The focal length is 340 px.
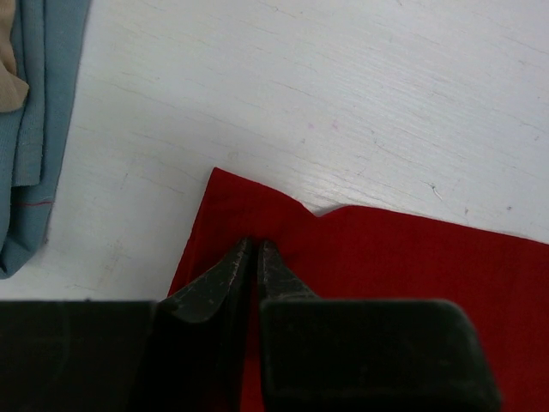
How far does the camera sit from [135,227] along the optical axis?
0.153 meters

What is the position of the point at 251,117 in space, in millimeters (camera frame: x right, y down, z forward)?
(-7, -42, 153)

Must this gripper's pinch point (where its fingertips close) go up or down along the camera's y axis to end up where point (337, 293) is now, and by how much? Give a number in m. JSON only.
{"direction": "down", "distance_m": 0.022}

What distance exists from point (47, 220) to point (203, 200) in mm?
72

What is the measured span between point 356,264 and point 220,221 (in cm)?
6.4

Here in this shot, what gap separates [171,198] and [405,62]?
0.405 feet

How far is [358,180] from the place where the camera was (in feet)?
0.505

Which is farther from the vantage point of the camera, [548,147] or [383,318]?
[548,147]

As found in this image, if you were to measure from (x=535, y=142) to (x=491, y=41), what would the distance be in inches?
2.00

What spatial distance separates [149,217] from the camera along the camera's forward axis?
0.501 feet

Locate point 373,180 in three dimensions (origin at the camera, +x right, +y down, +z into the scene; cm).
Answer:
(4.8, -1.3, 15.4)

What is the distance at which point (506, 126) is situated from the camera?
0.155m

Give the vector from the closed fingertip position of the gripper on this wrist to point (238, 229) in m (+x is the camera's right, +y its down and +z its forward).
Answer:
(-0.008, -0.008, 0.002)

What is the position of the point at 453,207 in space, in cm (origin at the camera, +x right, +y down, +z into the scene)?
(8.6, -0.1, 15.5)

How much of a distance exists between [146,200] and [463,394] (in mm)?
144

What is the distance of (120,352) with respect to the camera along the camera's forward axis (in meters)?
0.031

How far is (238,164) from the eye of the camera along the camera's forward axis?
153 millimetres

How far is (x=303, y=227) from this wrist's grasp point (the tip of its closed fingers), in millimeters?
23

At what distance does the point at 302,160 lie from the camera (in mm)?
153

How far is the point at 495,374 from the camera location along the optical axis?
0.153 meters

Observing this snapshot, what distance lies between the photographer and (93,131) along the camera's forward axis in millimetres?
152

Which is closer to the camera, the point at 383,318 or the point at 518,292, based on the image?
the point at 383,318

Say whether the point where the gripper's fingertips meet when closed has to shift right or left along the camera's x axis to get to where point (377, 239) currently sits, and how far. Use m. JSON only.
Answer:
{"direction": "right", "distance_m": 0.055}

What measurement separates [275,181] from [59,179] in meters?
0.098

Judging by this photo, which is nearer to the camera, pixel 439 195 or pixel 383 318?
pixel 383 318
